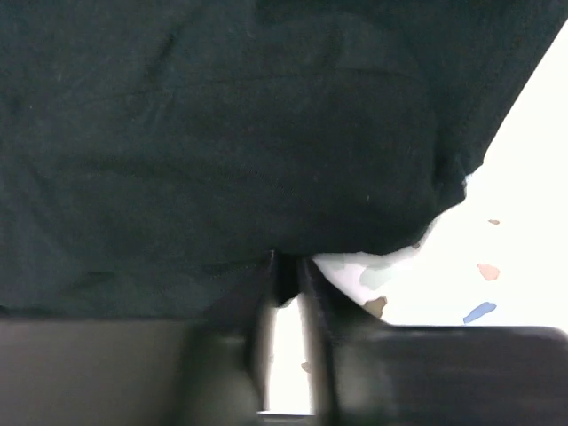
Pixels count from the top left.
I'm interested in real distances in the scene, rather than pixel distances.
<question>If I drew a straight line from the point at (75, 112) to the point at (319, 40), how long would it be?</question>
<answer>roughly 10.6 cm</answer>
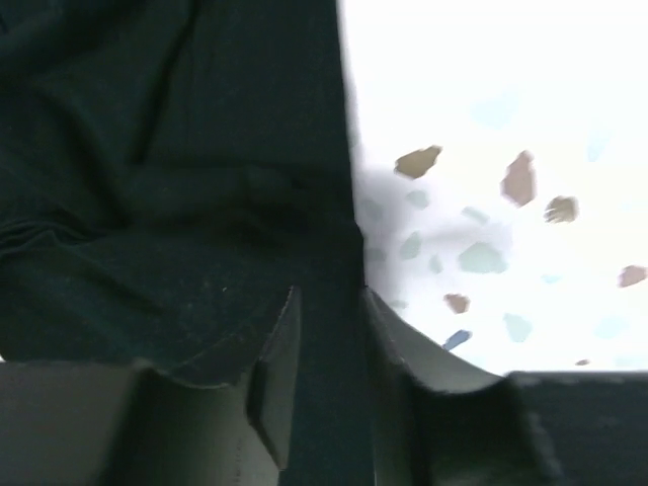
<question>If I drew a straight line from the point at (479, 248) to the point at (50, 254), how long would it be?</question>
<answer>roughly 21.6 cm</answer>
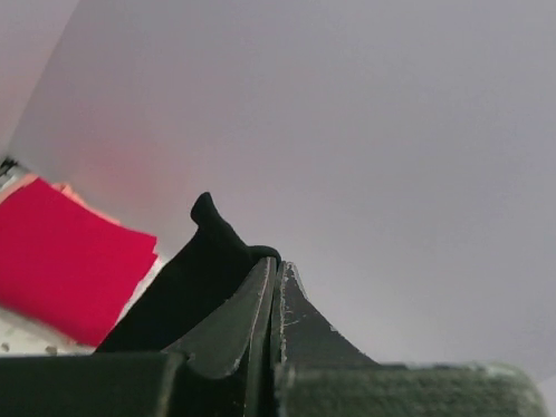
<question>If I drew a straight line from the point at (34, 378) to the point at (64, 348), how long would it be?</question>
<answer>roughly 68.7 cm</answer>
